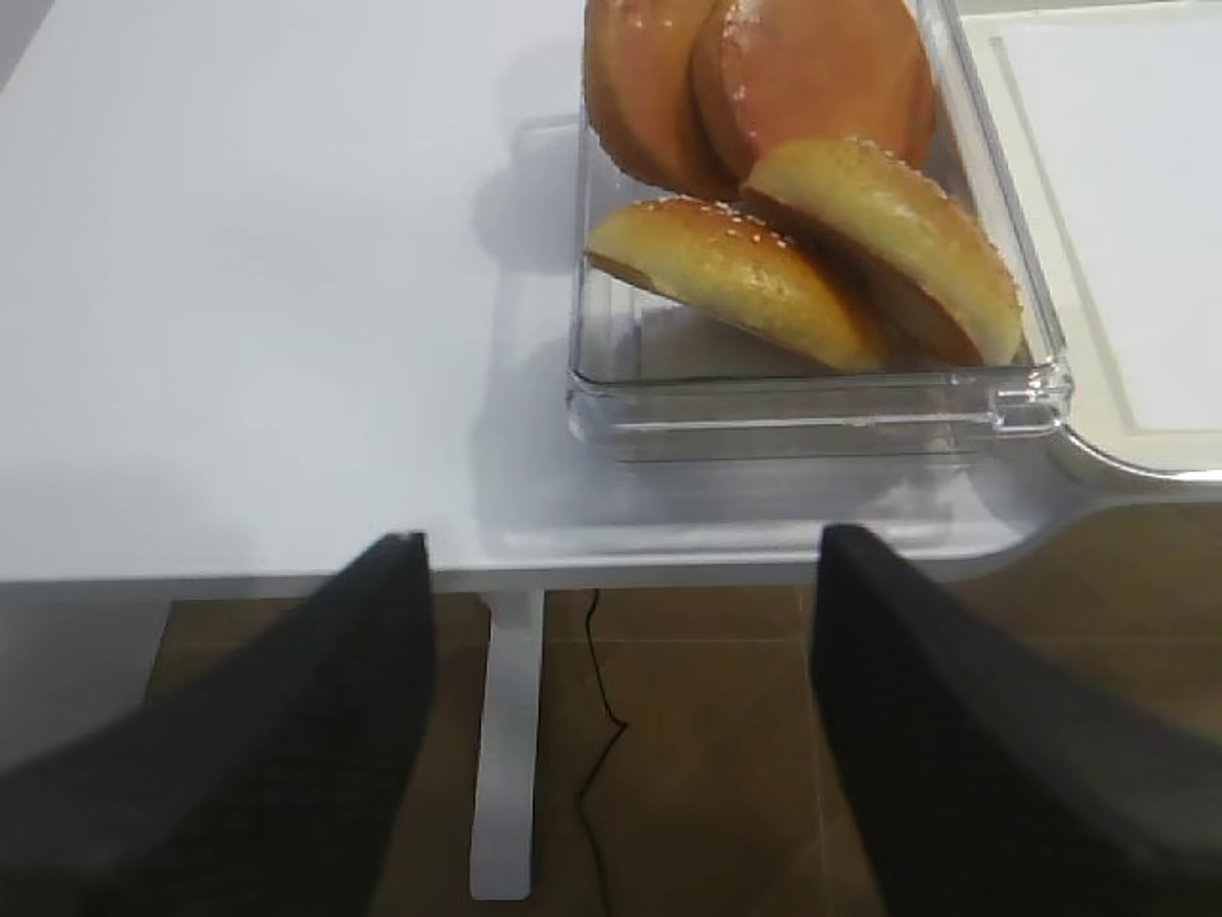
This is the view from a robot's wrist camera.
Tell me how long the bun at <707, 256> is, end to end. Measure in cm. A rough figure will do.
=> 8 cm
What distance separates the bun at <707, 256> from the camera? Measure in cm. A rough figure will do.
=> 24 cm
